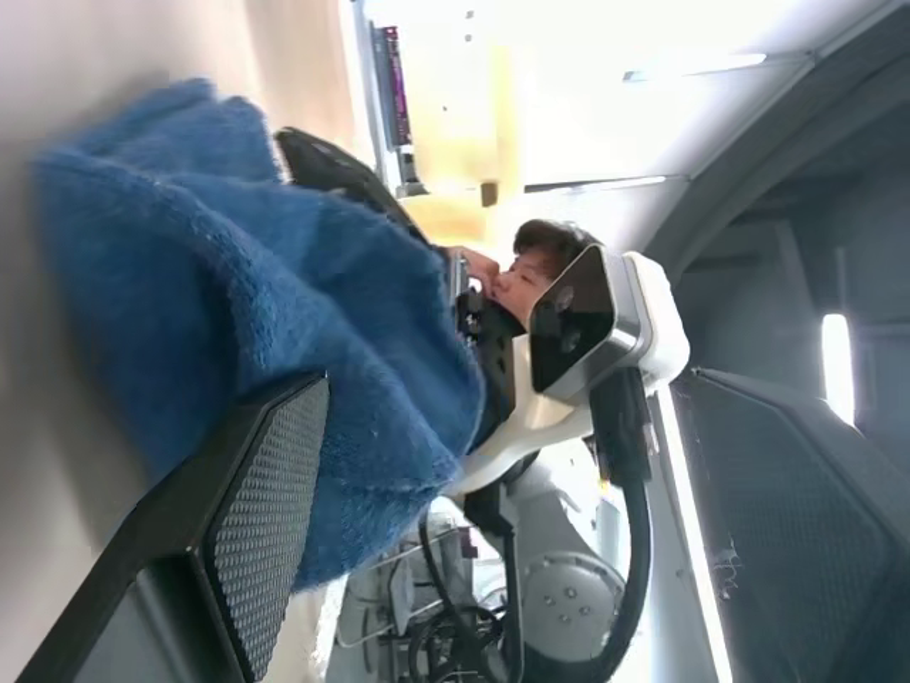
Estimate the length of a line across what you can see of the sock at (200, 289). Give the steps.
Real size ≈ 9.1 cm
Edges: (37, 158), (444, 486)
Size in pixels = sqrt((444 - 37)^2 + (486 - 158)^2) = 523 px
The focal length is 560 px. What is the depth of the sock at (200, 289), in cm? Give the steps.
Depth = focal length * real size / size in pixels = 560 * 9.1 / 523 = 9.7 cm
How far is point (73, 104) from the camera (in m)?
0.092
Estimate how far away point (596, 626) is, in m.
0.256
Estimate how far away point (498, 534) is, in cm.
23.9
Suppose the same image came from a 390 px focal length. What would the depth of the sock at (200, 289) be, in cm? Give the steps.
Depth = focal length * real size / size in pixels = 390 * 9.1 / 523 = 6.8 cm
